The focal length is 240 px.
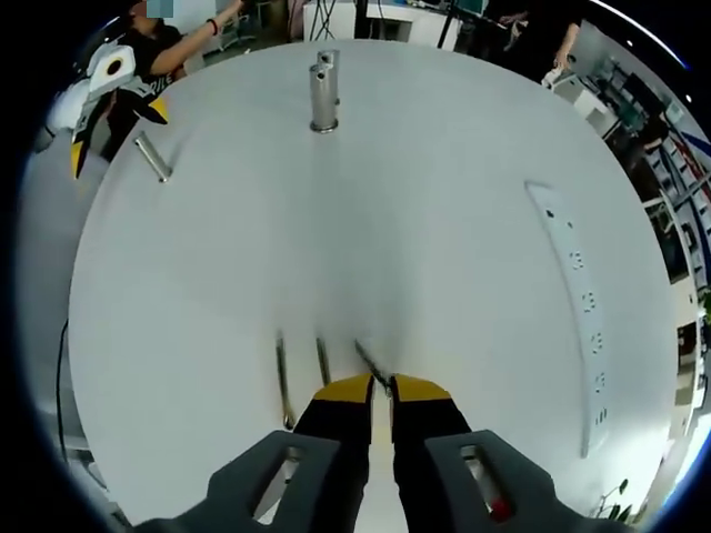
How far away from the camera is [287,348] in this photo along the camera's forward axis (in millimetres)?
124

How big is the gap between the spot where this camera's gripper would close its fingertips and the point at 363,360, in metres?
0.01

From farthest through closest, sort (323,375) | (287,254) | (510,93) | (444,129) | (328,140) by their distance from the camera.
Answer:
(510,93) → (444,129) → (328,140) → (287,254) → (323,375)

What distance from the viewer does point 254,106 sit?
0.651 feet

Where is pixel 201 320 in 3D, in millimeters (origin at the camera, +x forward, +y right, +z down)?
(122, -109, 32)

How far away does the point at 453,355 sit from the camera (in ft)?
0.43

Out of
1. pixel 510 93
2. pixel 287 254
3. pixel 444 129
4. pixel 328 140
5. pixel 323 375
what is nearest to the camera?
pixel 323 375

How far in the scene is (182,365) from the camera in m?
0.11

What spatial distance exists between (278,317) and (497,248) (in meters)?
0.16

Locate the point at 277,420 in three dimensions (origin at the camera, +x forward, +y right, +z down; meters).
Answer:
(0.109, -0.054, 0.086)

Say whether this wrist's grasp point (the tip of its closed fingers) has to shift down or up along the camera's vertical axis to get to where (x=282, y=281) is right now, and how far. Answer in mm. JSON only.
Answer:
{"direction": "up", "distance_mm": 56}

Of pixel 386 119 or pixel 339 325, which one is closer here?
pixel 339 325

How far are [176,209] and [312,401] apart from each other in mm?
190

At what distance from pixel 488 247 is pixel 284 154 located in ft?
0.59

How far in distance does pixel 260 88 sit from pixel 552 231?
0.38 m

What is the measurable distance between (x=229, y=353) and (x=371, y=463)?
0.11m

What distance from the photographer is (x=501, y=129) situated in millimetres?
225

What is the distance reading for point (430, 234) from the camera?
0.16 m

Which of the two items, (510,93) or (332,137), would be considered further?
(510,93)

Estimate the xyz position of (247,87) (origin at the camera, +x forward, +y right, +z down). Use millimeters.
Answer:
(217, -170, -256)

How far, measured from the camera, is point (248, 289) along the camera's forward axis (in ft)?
0.44

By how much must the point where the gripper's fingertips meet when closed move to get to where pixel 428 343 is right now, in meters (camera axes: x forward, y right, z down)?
(0.007, 0.031, -0.019)

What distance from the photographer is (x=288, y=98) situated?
205 millimetres

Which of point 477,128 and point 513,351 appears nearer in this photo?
point 513,351

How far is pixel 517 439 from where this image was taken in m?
0.11

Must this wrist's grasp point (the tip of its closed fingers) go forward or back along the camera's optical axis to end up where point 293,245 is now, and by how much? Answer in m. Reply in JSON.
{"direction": "forward", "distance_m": 0.020}

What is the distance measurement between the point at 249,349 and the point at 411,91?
12.50 inches
